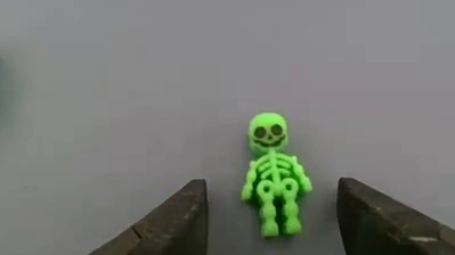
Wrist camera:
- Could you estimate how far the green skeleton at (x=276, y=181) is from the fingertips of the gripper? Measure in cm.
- 0.8 cm.
